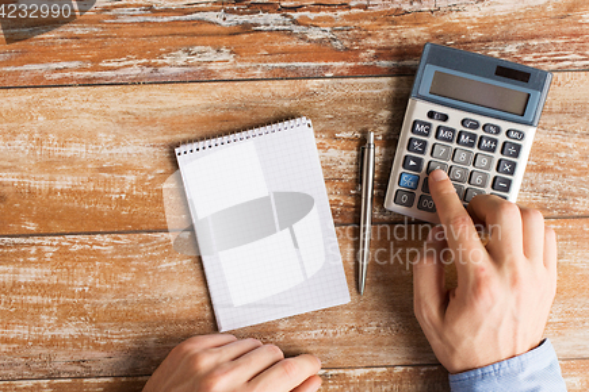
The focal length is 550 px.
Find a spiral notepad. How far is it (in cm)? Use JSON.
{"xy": [264, 223], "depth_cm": 44.4}
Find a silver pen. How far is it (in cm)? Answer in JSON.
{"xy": [366, 207], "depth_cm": 43.8}
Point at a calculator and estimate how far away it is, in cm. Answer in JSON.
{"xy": [465, 129], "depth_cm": 42.6}
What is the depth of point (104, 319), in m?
0.452
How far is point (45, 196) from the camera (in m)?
0.445
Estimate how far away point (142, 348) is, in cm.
45.2
